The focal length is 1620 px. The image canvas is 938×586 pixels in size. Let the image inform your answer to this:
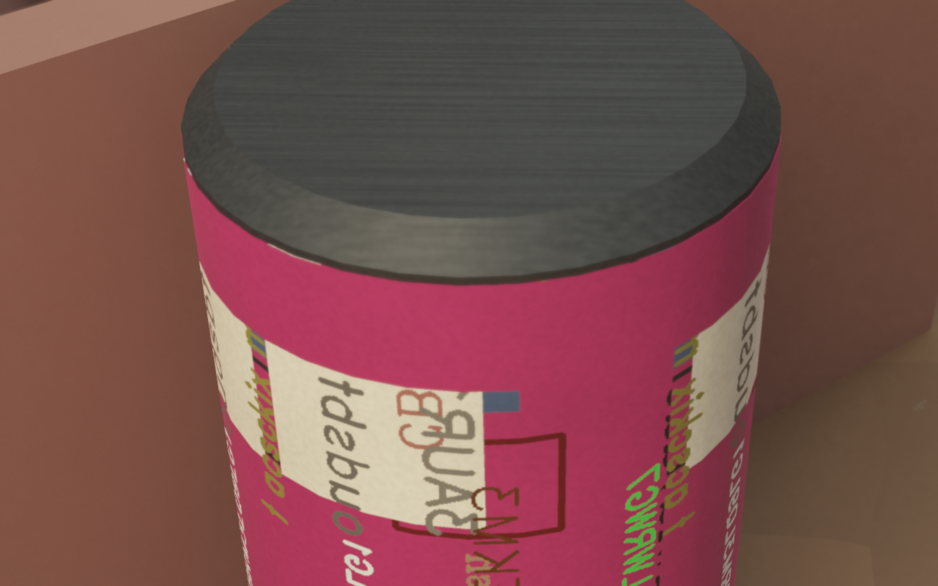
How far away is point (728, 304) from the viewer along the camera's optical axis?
0.17 meters

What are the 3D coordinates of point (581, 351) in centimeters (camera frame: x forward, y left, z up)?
(16.0, -1.1, -0.6)

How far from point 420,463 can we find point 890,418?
0.17 meters

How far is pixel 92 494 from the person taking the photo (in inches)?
8.76

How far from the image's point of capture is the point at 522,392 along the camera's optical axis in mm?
162

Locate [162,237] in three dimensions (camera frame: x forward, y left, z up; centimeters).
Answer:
(20.8, 3.9, 0.7)

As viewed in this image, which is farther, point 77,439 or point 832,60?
point 832,60

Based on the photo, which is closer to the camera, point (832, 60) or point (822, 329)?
point (832, 60)

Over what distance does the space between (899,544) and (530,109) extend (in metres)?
0.15

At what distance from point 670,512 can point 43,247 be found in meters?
0.08

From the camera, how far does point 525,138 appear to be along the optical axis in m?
0.17

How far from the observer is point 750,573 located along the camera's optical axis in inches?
11.09

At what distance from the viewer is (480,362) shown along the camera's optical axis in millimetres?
159

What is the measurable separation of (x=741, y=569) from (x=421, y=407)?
13.5 centimetres

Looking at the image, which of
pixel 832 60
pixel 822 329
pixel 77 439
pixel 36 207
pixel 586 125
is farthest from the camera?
pixel 822 329

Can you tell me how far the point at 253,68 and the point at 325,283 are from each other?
0.03m

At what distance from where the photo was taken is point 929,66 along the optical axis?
290 mm

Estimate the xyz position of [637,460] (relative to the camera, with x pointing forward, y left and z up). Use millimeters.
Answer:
(173, -18, -18)

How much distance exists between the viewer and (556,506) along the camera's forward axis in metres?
0.17

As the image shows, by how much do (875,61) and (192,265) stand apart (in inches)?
5.14

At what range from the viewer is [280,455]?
0.18m

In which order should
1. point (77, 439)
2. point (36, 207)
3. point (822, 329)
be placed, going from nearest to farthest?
point (36, 207) < point (77, 439) < point (822, 329)
